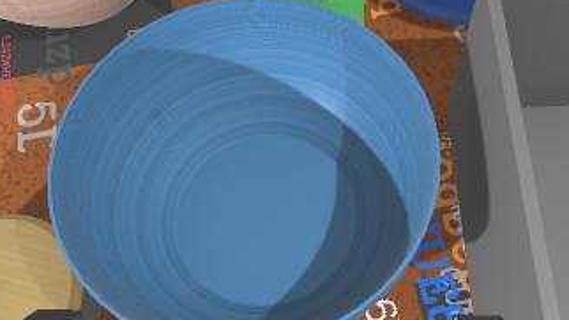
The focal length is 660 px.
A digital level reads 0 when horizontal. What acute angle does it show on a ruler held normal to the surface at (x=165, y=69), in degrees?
14
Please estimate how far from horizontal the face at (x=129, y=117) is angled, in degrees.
70
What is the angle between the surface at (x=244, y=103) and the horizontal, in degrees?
53
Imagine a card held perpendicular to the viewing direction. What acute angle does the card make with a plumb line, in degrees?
64
